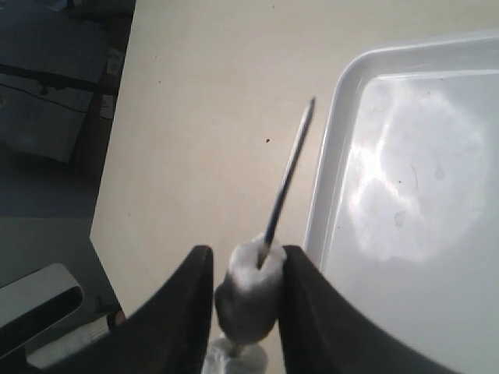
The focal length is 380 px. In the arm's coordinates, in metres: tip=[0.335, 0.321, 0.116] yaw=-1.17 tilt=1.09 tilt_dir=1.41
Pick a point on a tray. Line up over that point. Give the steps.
Tray: at (402, 231)
Where the gripper would land: (467, 258)
Error right in the image ≈ -0.035 m
Error up in the image ≈ 0.012 m
Image right, in the arm's axes = (cos(yaw), sin(yaw)) = (cos(-1.17), sin(-1.17)) = (0.390, -0.921)
Image up, in the arm's axes = (-sin(yaw), cos(yaw)) = (0.921, 0.390)
Move = error right × image right + error up × image up = -0.035 × (0.390, -0.921) + 0.012 × (0.921, 0.390) = (-0.003, 0.037) m
Target = tip + move = (0.335, 0.321) + (-0.003, 0.037) = (0.332, 0.358) m
Length of the move = √((-0.003)² + 0.037²) = 0.037 m
Lined up before moving (within 0.02 m)? 0.037 ≥ 0.02, so no
